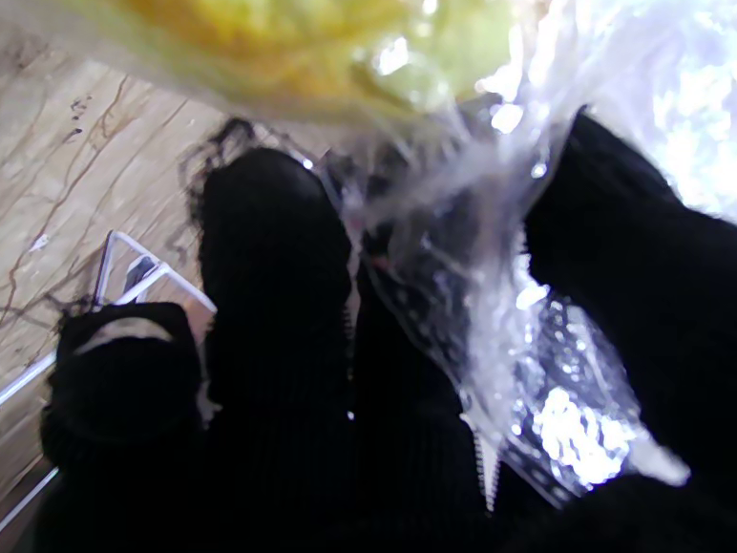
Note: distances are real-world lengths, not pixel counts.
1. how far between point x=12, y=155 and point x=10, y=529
0.364m
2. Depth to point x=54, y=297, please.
0.247m
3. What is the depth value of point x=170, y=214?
0.304m
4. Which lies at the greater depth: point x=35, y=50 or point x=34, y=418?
Point x=34, y=418
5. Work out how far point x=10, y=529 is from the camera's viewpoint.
0.392m
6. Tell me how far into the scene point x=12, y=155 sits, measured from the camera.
0.158m
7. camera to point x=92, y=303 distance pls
0.290m
